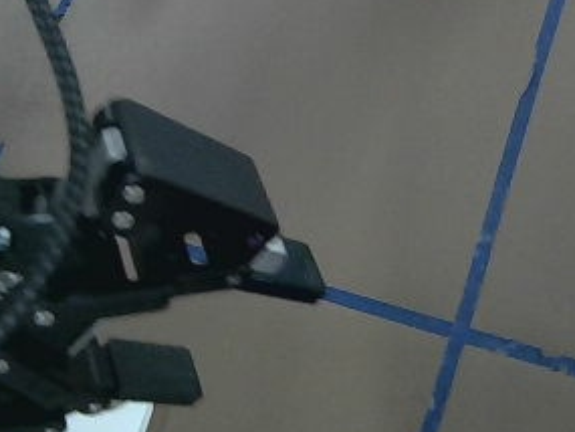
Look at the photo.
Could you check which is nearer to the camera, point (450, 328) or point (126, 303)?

Point (126, 303) sits closer.

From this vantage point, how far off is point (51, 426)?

The camera is 33.2 centimeters from point (51, 426).

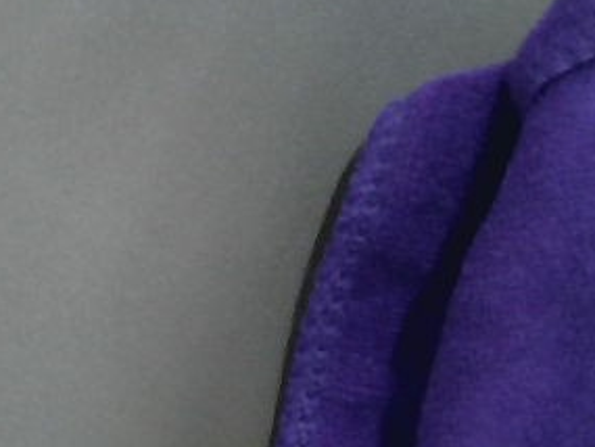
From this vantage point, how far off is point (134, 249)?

The camera is 16.1 centimeters from point (134, 249).

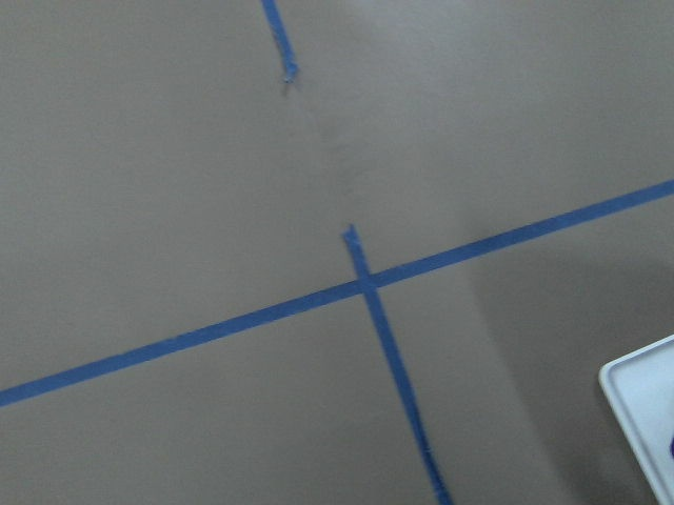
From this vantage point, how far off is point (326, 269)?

The camera is 33.2 centimeters from point (326, 269).

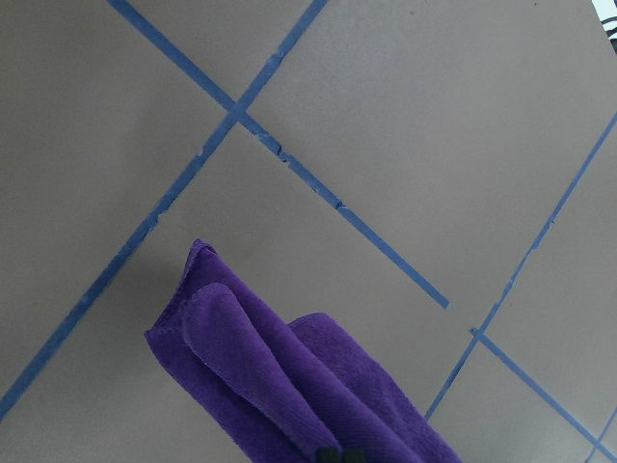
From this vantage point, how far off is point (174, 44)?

The camera is 33.3 centimeters from point (174, 44).

